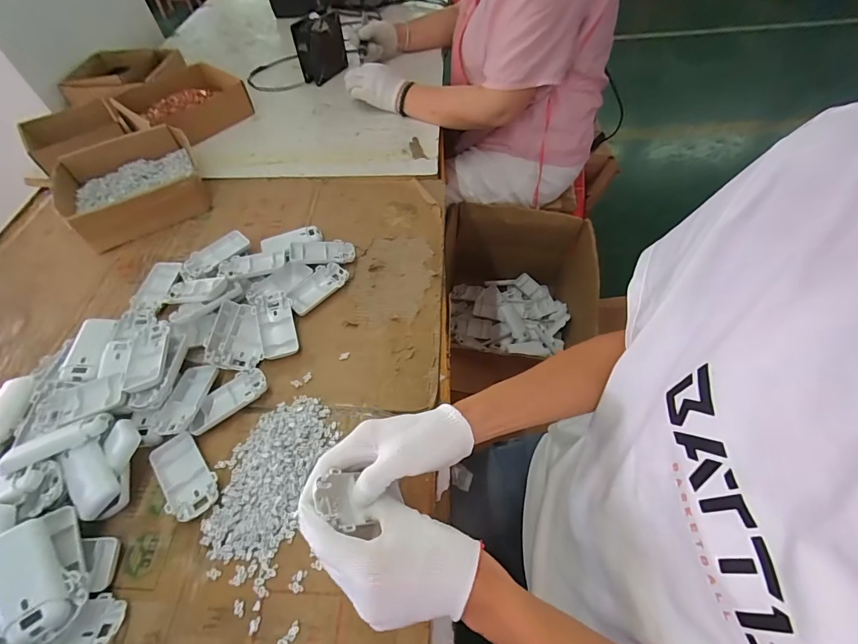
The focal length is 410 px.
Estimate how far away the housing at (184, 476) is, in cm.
44.5
